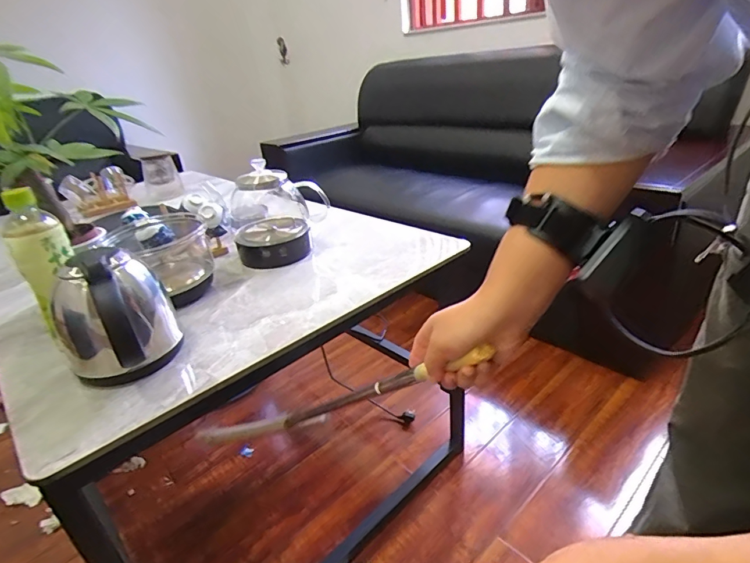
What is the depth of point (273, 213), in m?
0.754
